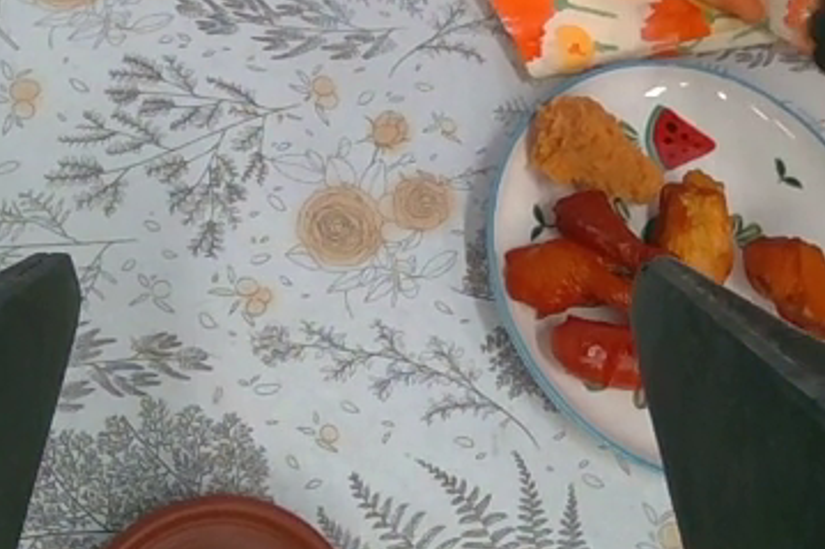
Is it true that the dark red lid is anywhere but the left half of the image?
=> no
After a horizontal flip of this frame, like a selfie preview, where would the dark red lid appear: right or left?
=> right
